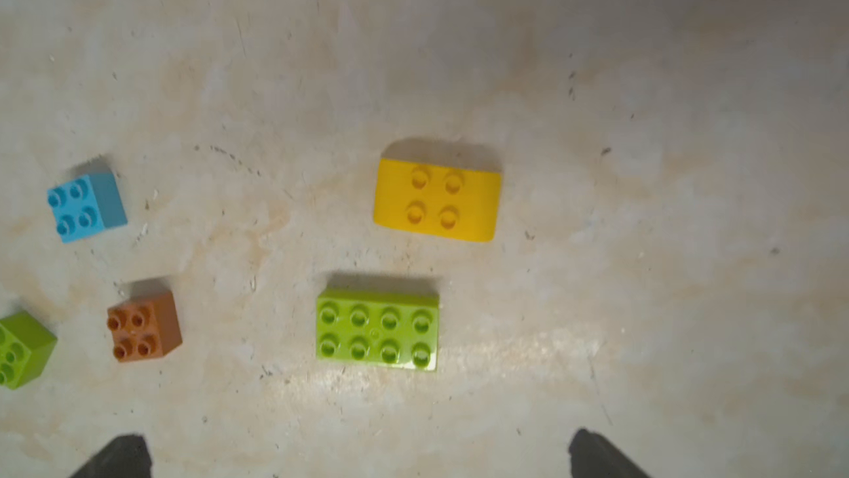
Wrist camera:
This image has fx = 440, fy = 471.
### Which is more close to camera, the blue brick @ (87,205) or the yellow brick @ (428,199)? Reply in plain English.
It looks like the yellow brick is nearer.

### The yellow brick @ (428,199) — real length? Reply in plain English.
I make the yellow brick @ (428,199) about 5.9 centimetres.

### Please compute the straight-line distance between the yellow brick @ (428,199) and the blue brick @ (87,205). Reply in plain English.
~19.5 centimetres

